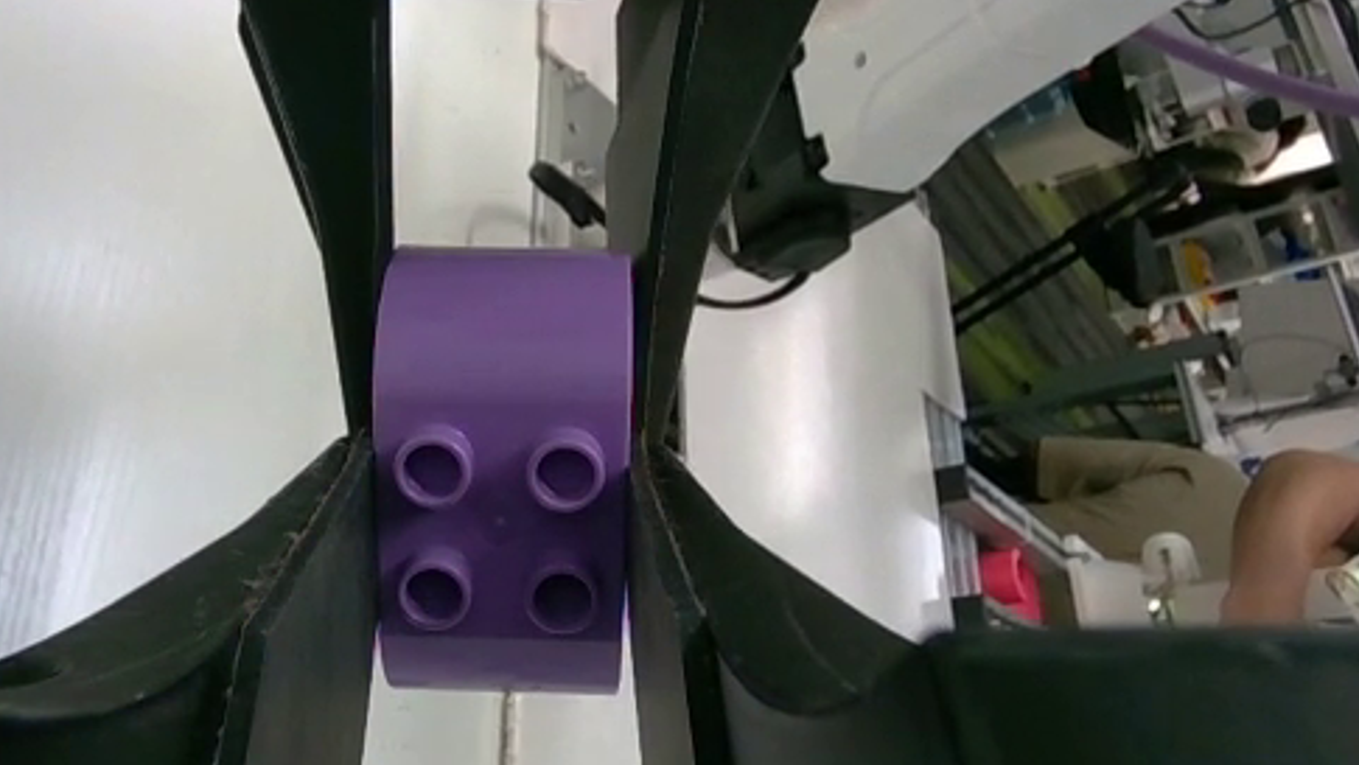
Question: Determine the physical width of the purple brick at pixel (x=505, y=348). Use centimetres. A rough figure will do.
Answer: 3 centimetres

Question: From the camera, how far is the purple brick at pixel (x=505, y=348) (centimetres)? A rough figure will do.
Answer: 14 centimetres

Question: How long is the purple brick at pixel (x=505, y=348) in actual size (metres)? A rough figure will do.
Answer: 0.06 metres

